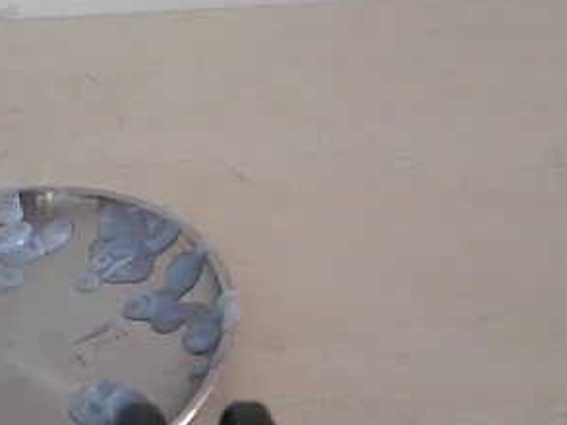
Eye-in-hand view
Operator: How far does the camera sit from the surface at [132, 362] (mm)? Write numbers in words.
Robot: Three hundred seventy-six millimetres.
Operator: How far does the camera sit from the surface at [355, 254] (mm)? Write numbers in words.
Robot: Four hundred thirty-nine millimetres.
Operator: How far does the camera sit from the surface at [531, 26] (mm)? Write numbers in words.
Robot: Six hundred twenty-nine millimetres.
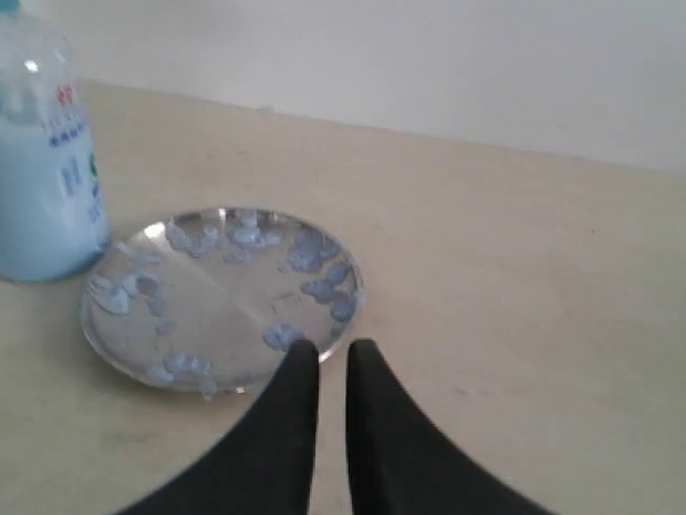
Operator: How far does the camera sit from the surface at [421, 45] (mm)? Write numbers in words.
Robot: Six hundred ten millimetres.
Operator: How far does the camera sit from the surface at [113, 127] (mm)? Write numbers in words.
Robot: Six hundred twenty-nine millimetres.
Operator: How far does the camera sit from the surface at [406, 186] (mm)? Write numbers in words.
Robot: Five hundred seventy-six millimetres.
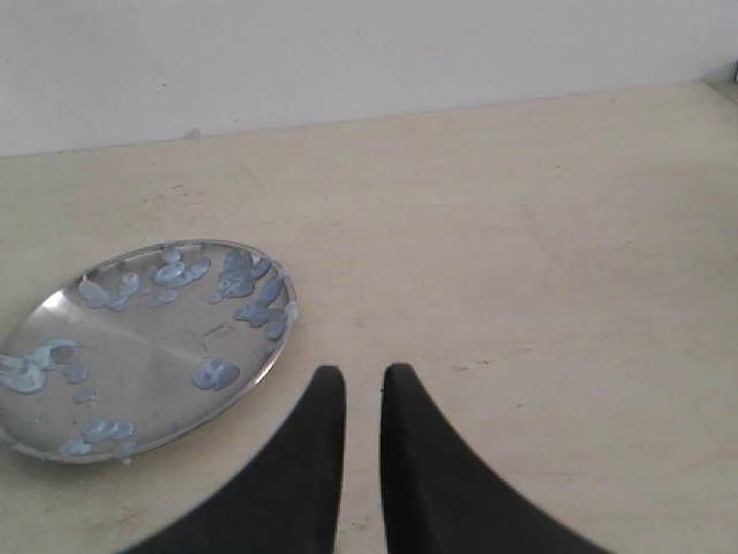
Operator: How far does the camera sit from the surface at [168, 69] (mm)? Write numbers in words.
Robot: Six hundred twenty-one millimetres.
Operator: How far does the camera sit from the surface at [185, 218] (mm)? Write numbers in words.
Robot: Five hundred thirty-five millimetres.
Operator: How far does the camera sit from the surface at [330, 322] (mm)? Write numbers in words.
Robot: Three hundred ninety-five millimetres.
